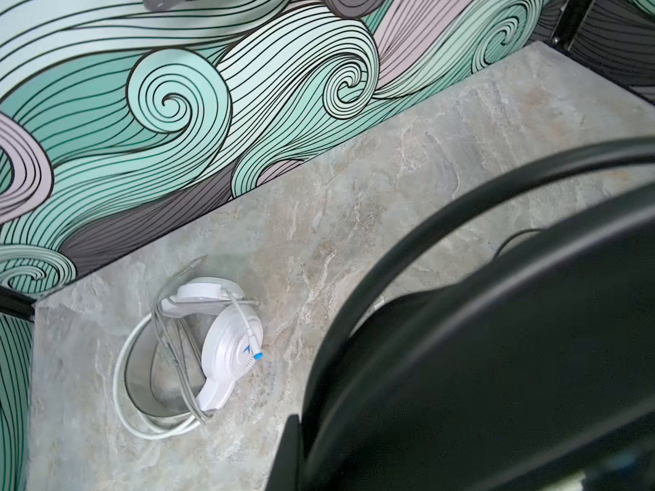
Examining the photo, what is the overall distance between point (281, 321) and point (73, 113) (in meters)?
0.393

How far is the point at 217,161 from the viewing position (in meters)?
0.540

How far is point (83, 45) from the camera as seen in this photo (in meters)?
0.350

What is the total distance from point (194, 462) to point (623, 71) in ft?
3.205

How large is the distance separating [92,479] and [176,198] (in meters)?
0.422

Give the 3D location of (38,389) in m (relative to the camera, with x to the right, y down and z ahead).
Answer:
(-0.474, 0.219, 0.450)

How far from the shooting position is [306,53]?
0.484m

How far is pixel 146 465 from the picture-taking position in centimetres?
38.1

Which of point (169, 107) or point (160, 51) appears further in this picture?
point (169, 107)

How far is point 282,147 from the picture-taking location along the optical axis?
0.582 meters

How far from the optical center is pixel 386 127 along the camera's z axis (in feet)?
2.011

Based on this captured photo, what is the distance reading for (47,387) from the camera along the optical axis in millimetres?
449

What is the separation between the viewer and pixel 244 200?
576 mm

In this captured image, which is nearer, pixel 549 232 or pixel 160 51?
pixel 549 232

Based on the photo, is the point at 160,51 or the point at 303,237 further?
the point at 303,237

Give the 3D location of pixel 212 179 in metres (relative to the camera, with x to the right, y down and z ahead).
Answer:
(-0.220, -0.116, 0.558)

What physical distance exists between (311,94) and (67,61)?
1.119ft

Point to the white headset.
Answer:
(229,349)
